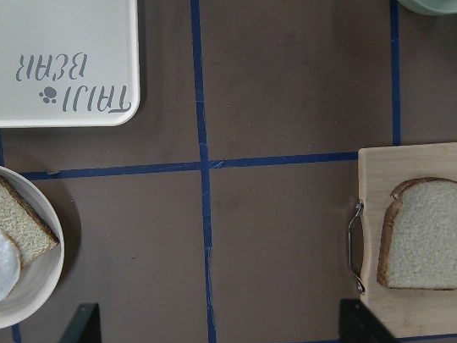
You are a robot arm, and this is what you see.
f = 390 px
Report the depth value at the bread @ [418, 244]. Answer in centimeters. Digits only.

46.5

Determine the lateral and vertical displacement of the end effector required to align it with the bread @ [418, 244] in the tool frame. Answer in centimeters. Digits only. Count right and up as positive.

[+26.0, -6.6]

